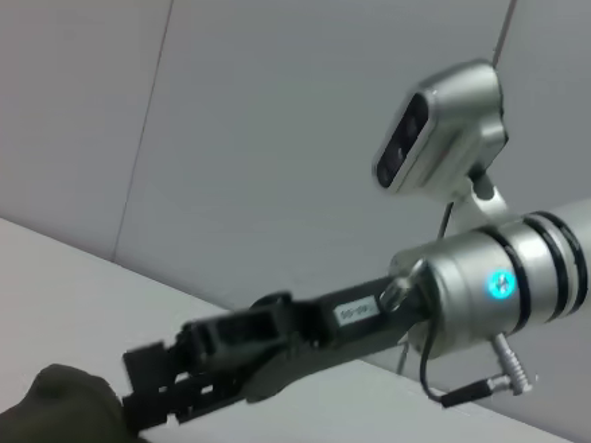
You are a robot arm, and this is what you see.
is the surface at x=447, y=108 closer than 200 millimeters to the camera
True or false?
false
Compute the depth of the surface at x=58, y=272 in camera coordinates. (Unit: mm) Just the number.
867
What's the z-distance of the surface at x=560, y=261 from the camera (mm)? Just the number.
428
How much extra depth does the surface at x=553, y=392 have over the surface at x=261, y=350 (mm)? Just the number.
382
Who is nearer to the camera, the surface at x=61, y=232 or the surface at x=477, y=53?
surface at x=477, y=53
